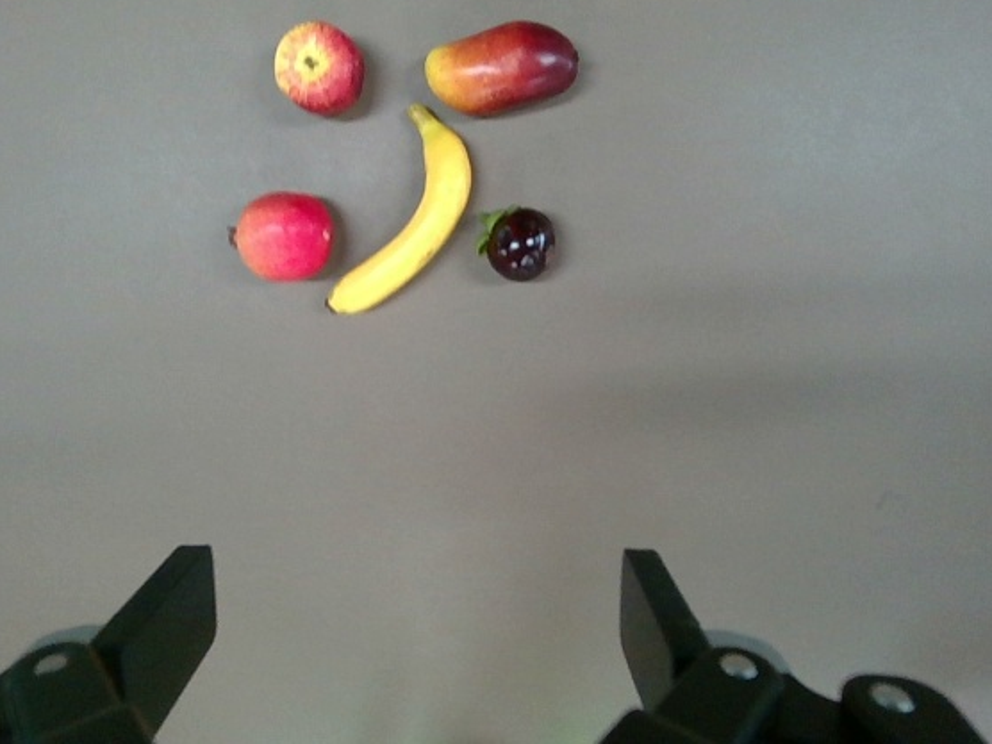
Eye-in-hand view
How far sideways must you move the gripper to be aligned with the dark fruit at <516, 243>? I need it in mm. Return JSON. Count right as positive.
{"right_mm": 55}
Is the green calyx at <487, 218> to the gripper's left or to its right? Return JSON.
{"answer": "right"}
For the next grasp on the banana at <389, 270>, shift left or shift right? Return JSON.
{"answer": "left"}
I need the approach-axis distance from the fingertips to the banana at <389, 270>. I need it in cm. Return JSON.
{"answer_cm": 43.2}
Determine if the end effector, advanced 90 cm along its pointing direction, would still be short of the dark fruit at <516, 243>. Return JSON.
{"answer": false}
